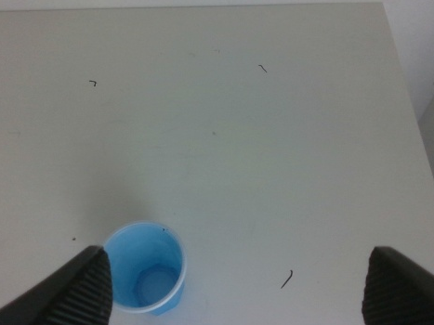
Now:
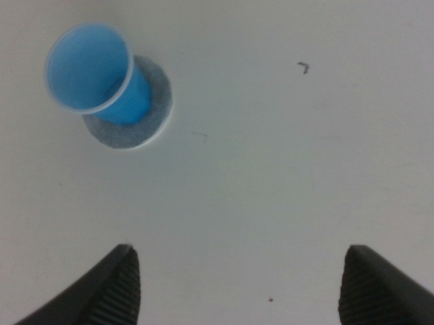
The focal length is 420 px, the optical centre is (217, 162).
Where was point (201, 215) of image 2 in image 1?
[23, 184]
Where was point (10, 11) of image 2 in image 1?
out of view
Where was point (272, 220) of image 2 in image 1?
[83, 179]
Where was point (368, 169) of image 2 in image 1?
[155, 135]
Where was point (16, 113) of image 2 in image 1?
out of view
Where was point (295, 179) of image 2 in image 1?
[101, 149]
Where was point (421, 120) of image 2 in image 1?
[189, 101]
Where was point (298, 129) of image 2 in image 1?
[104, 115]
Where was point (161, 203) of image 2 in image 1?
out of view
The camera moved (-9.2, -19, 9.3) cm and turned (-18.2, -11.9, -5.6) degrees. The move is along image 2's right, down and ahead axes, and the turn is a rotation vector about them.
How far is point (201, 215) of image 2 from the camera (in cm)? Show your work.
Match in image 1: (23, 184)
Lens distortion: small
Corrected for the turn = (23, 184) rotated by (18.2, 11.9, 5.6) degrees = (121, 36)
Shift in y = 36 − 215 = -179 px
Pixels from centre = 36 − 162 = -126 px
Depth = (focal length × move down − pixels from centre × move ahead) / shift = (420 × (-19) − (-126) × 9.3) / (-179) = (-7980 − (-1171.8)) / (-179) = -6808.2 / (-179) = 38.0 cm
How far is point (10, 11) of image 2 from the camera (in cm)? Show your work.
Match in image 1: out of view, so can't triangulate
Depth ≈ 44.5 cm
